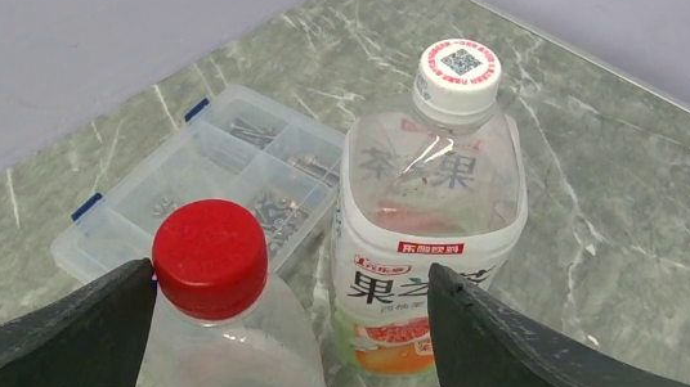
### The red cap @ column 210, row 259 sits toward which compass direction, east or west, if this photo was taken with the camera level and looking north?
west

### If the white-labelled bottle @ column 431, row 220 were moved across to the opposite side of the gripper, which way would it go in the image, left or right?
left

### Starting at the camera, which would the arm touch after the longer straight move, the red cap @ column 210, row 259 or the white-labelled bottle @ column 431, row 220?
the white-labelled bottle

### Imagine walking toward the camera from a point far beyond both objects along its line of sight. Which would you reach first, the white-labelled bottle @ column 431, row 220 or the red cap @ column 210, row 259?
the white-labelled bottle

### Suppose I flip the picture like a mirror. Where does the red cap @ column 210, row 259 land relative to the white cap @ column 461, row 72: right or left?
right

